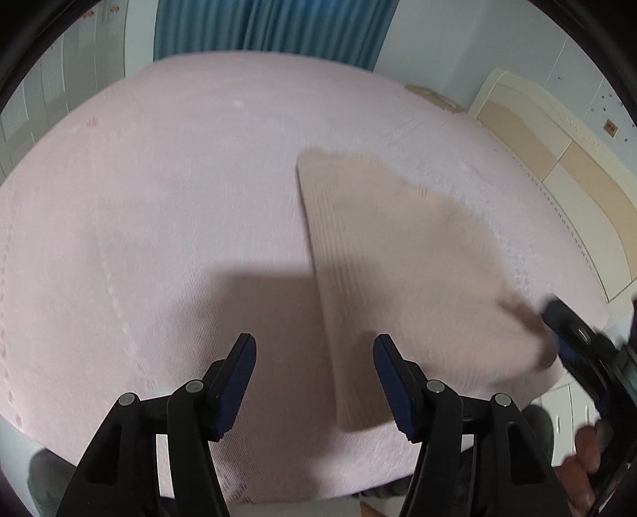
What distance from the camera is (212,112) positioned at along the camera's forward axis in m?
0.372

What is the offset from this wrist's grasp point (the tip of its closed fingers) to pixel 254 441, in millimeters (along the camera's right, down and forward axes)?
(-40, 77, 5)

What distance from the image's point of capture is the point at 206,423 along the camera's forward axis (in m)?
0.060

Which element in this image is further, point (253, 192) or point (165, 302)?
point (253, 192)

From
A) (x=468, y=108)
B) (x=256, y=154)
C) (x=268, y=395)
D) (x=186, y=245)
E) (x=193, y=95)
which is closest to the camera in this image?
(x=268, y=395)

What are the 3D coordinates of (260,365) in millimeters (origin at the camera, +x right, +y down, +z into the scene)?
(-39, 64, 165)

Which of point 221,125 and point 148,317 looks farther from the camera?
point 221,125

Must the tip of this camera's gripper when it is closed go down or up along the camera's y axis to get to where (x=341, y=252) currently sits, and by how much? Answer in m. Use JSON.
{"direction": "up", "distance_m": 0.055}

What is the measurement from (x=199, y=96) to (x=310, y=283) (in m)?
0.549

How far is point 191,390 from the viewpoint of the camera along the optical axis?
6.9 cm

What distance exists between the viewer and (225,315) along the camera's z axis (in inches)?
7.05

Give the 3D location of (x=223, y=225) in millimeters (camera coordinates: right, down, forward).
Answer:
(-89, -49, 223)

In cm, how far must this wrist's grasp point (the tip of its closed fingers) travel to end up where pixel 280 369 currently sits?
5.4

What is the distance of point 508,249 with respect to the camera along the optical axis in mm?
355

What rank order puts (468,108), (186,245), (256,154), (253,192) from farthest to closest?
(468,108), (256,154), (253,192), (186,245)

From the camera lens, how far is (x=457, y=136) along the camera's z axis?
0.687 m

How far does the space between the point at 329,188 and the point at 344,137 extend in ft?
0.682

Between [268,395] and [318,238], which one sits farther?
[318,238]

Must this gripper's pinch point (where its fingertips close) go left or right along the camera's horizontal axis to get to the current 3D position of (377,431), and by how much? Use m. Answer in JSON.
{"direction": "right", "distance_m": 0.048}

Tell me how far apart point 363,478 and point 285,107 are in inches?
23.95

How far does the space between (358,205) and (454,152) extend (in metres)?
0.530

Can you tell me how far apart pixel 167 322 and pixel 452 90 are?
8.352 ft

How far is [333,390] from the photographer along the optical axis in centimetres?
16.5

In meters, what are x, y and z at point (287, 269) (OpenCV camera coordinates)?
(-0.024, -0.006, 0.214)

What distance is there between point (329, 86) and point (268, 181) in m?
0.616

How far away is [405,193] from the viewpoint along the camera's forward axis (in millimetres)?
309

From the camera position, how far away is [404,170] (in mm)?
387
